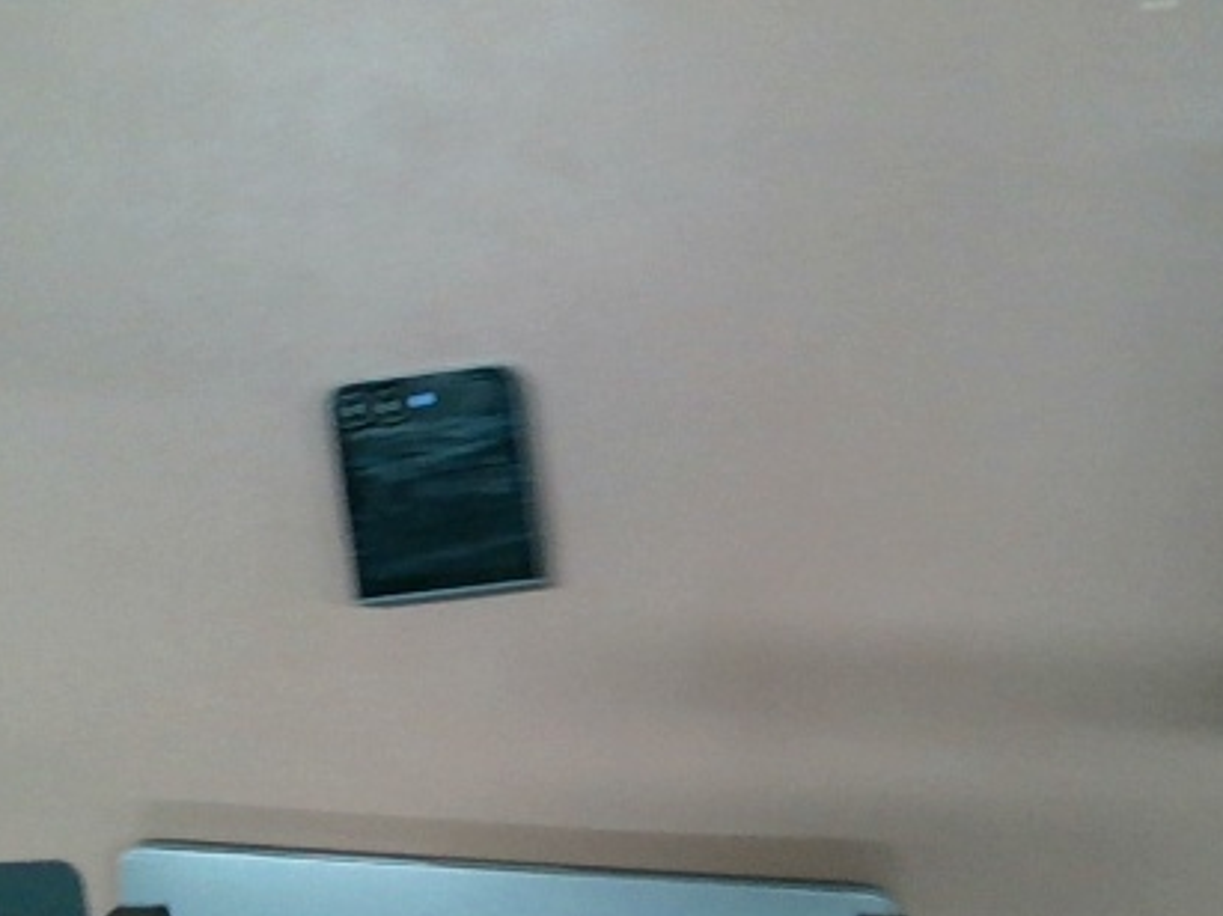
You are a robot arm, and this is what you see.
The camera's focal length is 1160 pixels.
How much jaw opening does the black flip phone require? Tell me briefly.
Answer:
2.8 inches or so.
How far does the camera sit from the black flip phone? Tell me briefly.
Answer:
Approximately 17.2 inches.
